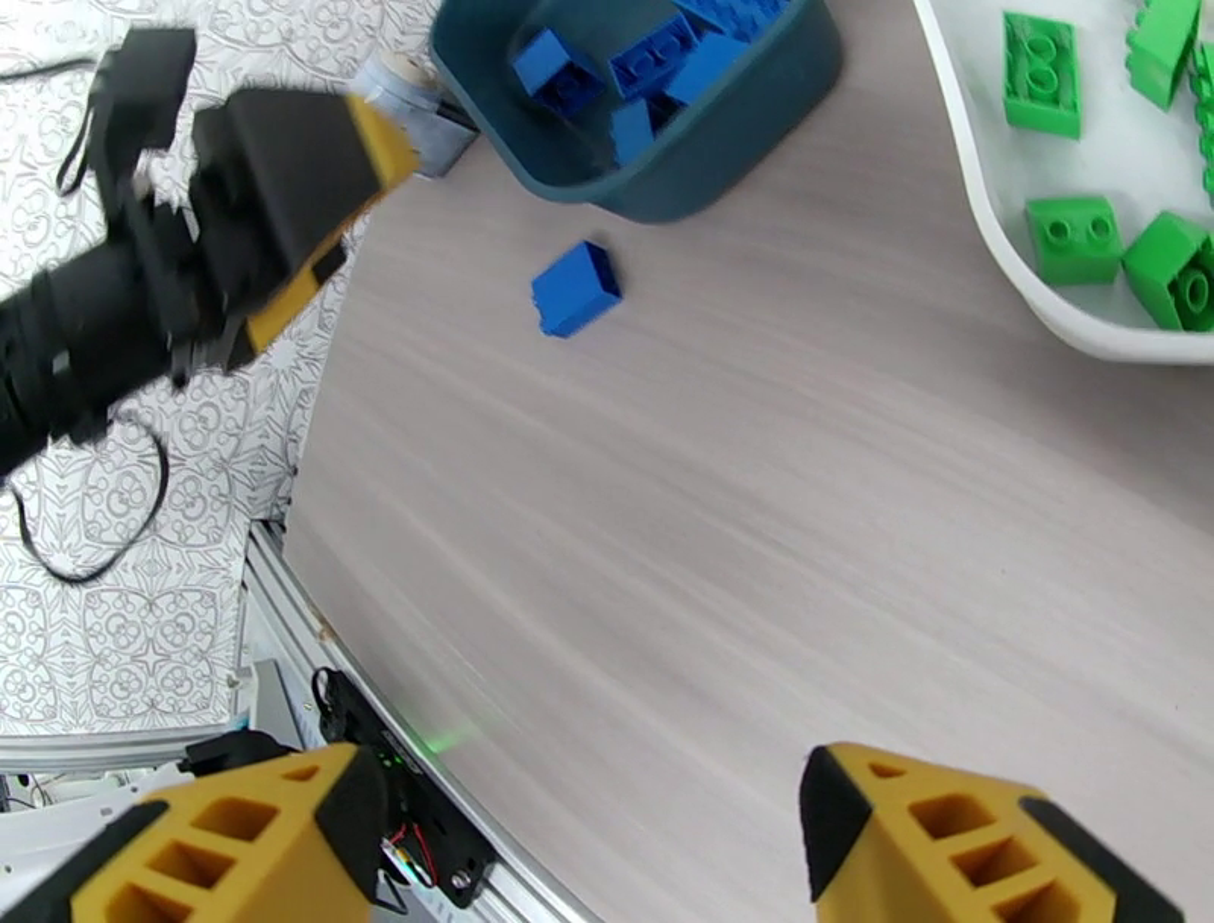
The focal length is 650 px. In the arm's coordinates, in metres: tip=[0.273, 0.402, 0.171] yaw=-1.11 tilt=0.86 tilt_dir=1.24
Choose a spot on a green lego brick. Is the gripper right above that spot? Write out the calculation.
Green lego brick: at (1076, 239)
Going straight down, the gripper lands at: (885, 633)
Gap right in the picture ≈ 0.085 m
Gap up in the picture ≈ 0.124 m
Picture right, in the arm's axes = (cos(yaw), sin(yaw)) = (cos(-1.11), sin(-1.11)) = (0.445, -0.896)
Picture up, in the arm's axes = (-sin(yaw), cos(yaw)) = (0.896, 0.445)
Move = gap right × picture right + gap up × picture up = 0.085 × (0.445, -0.896) + 0.124 × (0.896, 0.445) = (0.149, -0.021) m
New position = tip + move = (0.273, 0.402) + (0.149, -0.021) = (0.422, 0.381) m
Length of the move = √(0.149² + (-0.021)²) = 0.150 m
Lined up (within 0.02 m)? 0.150 ≥ 0.02, so no
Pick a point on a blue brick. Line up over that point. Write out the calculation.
Blue brick: at (651, 59)
Going straight down, the gripper lands at: (885, 633)
Gap right in the picture ≈ -0.075 m
Gap up in the picture ≈ 0.258 m
Picture right, in the arm's axes = (cos(yaw), sin(yaw)) = (cos(-1.11), sin(-1.11)) = (0.445, -0.896)
Picture up, in the arm's axes = (-sin(yaw), cos(yaw)) = (0.896, 0.445)
Move = gap right × picture right + gap up × picture up = -0.075 × (0.445, -0.896) + 0.258 × (0.896, 0.445) = (0.198, 0.182) m
New position = tip + move = (0.273, 0.402) + (0.198, 0.182) = (0.471, 0.584) m
Length of the move = √(0.198² + 0.182²) = 0.269 m
Lined up already (within 0.02 m)? 0.269 ≥ 0.02, so no
